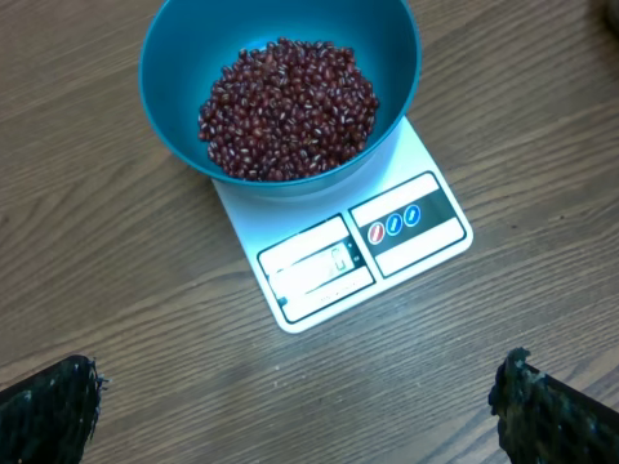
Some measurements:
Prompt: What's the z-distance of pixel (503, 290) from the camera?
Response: Roughly 0.300 meters.

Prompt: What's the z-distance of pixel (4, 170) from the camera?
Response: Roughly 0.355 meters.

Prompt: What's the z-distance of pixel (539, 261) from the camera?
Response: Roughly 0.304 meters.

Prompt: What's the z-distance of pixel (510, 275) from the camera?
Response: Roughly 0.303 meters.

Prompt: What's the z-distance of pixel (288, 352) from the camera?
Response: Roughly 0.297 meters.

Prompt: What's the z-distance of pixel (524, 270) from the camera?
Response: Roughly 0.303 meters.

